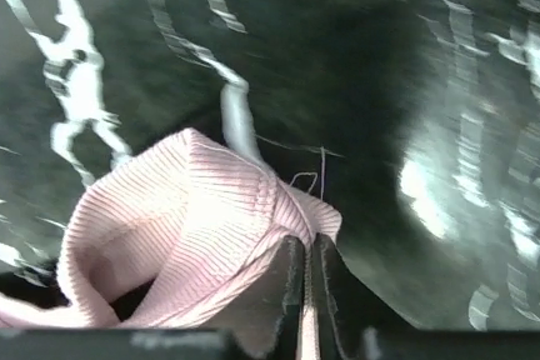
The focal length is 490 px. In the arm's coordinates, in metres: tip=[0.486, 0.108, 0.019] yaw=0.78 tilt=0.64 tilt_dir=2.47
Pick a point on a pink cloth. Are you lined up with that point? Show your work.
Pink cloth: pixel (193, 220)
Going straight down, the gripper lands at: (307, 246)
Gap right in the picture ≈ -0.038 m
Gap up in the picture ≈ 0.005 m
Picture right, in the arm's axes = (cos(yaw), sin(yaw)) = (cos(0.78), sin(0.78)) = (0.711, 0.703)
Picture up, in the arm's axes = (-sin(yaw), cos(yaw)) = (-0.703, 0.711)
Move = gap right × picture right + gap up × picture up = -0.038 × (0.711, 0.703) + 0.005 × (-0.703, 0.711) = (-0.031, -0.023) m
New position = tip + move = (0.486, 0.108) + (-0.031, -0.023) = (0.455, 0.085) m
Distance to move = √((-0.031)² + (-0.023)²) = 0.039 m
Lined up (within 0.02 m)? 0.039 ≥ 0.02, so no
